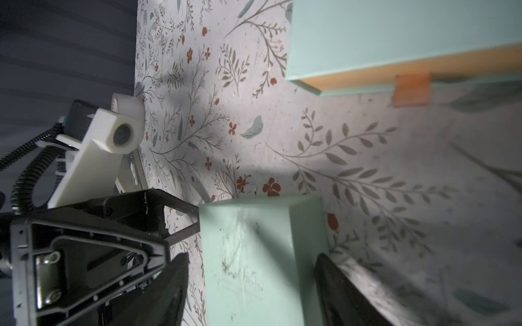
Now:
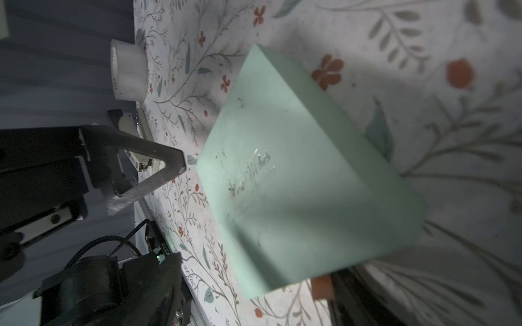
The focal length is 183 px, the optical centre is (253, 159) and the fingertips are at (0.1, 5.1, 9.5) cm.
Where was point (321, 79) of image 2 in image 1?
[268, 191]
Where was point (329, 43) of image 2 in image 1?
[273, 171]
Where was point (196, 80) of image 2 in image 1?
[186, 149]
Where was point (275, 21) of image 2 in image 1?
[242, 139]
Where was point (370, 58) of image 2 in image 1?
[293, 191]
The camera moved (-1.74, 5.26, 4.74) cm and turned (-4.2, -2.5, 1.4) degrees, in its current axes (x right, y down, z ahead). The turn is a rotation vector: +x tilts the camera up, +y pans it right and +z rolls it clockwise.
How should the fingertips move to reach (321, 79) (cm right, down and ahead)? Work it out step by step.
In image 1: (268, 191)
Lens distortion: small, but non-square pixels can throw off triangulation
Estimated depth ~ 9.7 cm
Right of the camera ~ 3.6 cm
Down from the camera ~ -4.0 cm
From the fingertips = (right, down, depth) - fingertips = (3.6, -4.0, 9.7) - (0.1, 5.1, 9.5) = (3.5, -9.1, 0.2) cm
Would the fingertips close on that exact spot? no
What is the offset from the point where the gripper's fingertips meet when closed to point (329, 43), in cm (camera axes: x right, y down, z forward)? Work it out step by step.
In image 1: (273, 171)
Lens distortion: small, but non-square pixels can throw off triangulation
Estimated depth ~ 9.3 cm
Right of the camera ~ 3.9 cm
Down from the camera ~ -5.5 cm
From the fingertips = (right, down, depth) - fingertips = (3.9, -5.5, 9.3) - (0.1, 5.1, 9.5) = (3.8, -10.6, -0.2) cm
Would the fingertips close on that exact spot? no
